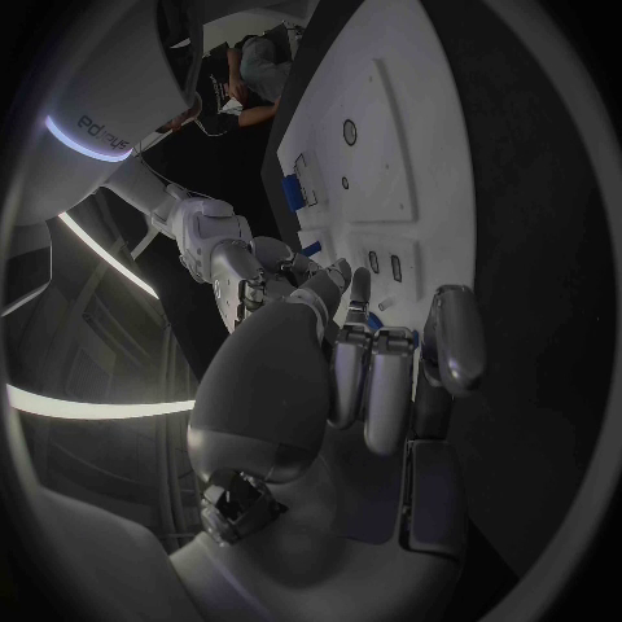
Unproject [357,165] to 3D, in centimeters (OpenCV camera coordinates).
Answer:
(4.4, -12.0, 15.3)

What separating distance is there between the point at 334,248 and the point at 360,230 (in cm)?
8.8

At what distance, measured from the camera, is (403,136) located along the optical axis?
0.099 meters

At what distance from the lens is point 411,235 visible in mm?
141

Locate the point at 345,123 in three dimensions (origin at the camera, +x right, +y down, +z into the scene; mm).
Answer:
(32, -151, 135)

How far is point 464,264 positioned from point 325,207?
0.706ft

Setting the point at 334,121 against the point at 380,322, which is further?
the point at 380,322

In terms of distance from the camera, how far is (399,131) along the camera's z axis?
0.098m

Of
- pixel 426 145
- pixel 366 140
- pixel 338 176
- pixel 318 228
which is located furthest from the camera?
pixel 318 228

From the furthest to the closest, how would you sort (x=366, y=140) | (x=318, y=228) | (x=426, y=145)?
(x=318, y=228) > (x=366, y=140) > (x=426, y=145)

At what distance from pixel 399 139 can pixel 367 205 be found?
0.070 meters

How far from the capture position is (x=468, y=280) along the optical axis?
0.103 meters

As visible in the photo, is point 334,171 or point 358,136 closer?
point 358,136

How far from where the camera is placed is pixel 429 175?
9.9 cm

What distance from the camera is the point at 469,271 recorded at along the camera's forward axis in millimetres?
99

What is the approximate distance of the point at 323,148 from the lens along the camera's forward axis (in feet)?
0.641

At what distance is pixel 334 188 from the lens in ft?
0.711

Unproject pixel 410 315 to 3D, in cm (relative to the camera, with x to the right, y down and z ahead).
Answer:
(11.1, 0.4, 18.4)

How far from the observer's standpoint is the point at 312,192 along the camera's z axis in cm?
24.0

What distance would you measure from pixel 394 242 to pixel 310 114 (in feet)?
0.601

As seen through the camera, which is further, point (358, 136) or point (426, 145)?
point (358, 136)

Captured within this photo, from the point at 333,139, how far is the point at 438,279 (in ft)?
0.537
